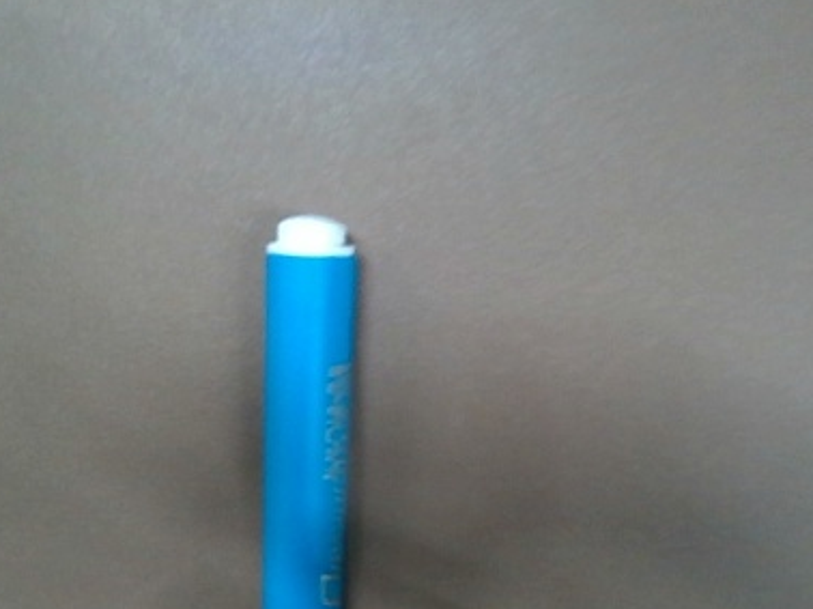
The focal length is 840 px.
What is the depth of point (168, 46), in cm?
14.4
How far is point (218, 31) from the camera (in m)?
0.143
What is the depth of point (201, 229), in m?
0.151
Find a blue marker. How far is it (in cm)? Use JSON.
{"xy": [308, 356], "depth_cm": 14.4}
